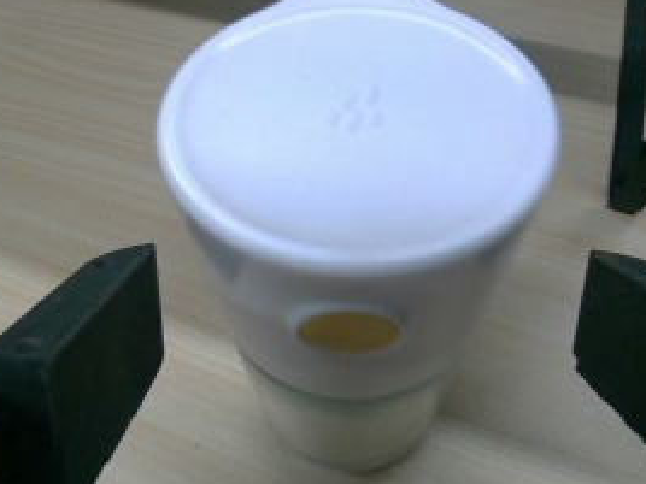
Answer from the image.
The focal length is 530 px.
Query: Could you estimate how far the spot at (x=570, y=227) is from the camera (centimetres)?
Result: Depth: 22.8cm.
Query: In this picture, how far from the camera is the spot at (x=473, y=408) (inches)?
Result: Estimated at 7.2in.
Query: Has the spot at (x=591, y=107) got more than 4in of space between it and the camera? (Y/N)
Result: Y.
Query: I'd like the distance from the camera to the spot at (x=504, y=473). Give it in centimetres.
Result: Roughly 17.0cm from the viewpoint.
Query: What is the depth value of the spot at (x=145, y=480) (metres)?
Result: The camera is 0.169m from the spot at (x=145, y=480).
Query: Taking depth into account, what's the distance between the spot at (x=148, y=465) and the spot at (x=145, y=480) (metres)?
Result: About 0.004m.
